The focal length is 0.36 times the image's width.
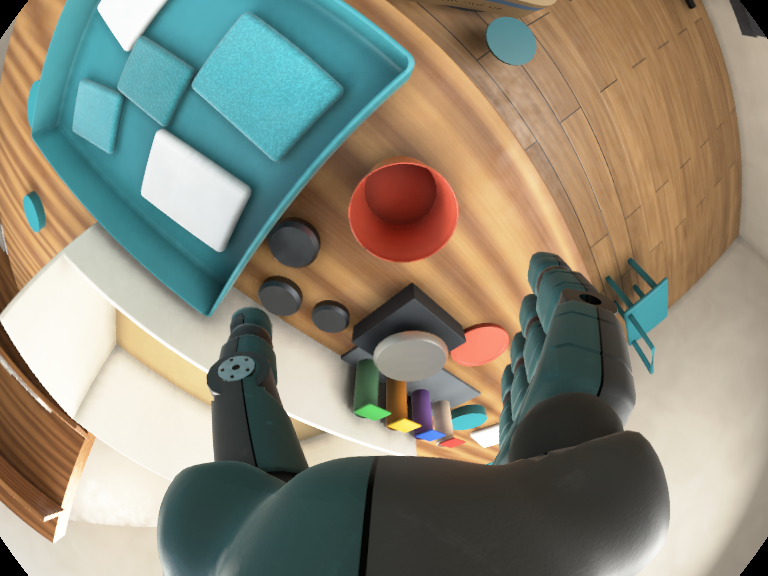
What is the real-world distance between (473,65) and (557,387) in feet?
3.339

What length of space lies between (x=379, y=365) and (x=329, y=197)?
206mm

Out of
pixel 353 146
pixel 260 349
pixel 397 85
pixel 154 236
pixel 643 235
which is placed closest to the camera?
pixel 260 349

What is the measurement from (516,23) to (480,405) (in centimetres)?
101.9

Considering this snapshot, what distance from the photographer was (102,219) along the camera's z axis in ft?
0.652

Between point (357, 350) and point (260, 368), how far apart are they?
0.298 meters

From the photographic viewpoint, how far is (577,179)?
890 mm

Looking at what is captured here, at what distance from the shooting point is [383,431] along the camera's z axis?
385 millimetres

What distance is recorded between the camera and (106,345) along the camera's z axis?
1.256 ft

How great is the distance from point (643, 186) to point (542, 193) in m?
1.300

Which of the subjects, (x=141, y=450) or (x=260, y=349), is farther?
(x=141, y=450)

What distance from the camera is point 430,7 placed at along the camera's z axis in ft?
1.798

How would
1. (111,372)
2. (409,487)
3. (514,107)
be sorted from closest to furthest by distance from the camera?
(409,487), (111,372), (514,107)

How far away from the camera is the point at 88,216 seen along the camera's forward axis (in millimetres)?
254

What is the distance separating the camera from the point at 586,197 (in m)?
0.933

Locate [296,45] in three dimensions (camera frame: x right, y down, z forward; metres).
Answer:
(-0.073, -0.204, 0.160)

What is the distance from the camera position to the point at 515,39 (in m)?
0.490

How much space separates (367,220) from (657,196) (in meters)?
1.608

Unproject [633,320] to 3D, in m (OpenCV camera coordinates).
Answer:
(1.194, 0.155, 0.931)

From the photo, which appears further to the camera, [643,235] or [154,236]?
[643,235]

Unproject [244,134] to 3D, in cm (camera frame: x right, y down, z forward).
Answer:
(-12.5, -13.7, 19.8)

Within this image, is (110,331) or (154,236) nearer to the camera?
(154,236)

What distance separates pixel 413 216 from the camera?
0.915 ft
